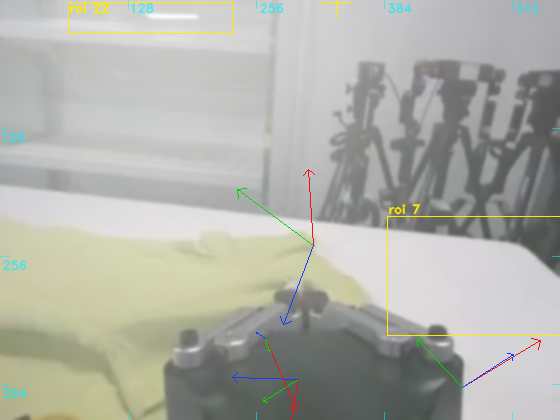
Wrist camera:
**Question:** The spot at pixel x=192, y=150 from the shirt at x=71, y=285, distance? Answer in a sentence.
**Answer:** The direct distance between the spot at pixel x=192, y=150 and the shirt at x=71, y=285 works out to 101 centimetres.

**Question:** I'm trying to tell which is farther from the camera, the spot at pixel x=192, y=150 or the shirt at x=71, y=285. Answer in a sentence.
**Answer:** Of the spot at pixel x=192, y=150 and the shirt at x=71, y=285, the one sitting further away is the spot at pixel x=192, y=150.

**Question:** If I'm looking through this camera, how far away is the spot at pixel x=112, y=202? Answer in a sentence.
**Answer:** Looking through the camera, the spot at pixel x=112, y=202 is about 63 centimetres away.

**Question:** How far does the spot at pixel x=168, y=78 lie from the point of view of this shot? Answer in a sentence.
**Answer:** The spot at pixel x=168, y=78 has a depth from the camera of 141 centimetres.

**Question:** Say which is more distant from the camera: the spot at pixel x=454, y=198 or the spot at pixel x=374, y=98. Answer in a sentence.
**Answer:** Out of the spot at pixel x=454, y=198 and the spot at pixel x=374, y=98, the one further from the camera is the spot at pixel x=454, y=198.

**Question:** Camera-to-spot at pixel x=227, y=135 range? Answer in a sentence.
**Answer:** The camera is separated from the spot at pixel x=227, y=135 by 144 centimetres.

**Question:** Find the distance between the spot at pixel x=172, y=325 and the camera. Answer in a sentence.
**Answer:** Looking through the camera, the spot at pixel x=172, y=325 is about 32 centimetres away.

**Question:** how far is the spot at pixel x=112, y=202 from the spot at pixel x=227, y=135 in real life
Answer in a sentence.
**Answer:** Measured point to point, the spot at pixel x=227, y=135 and the spot at pixel x=112, y=202 are 86 centimetres apart.

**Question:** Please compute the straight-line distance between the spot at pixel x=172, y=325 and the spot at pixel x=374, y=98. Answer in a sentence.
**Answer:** Between the spot at pixel x=172, y=325 and the spot at pixel x=374, y=98, the distance is 84 centimetres.

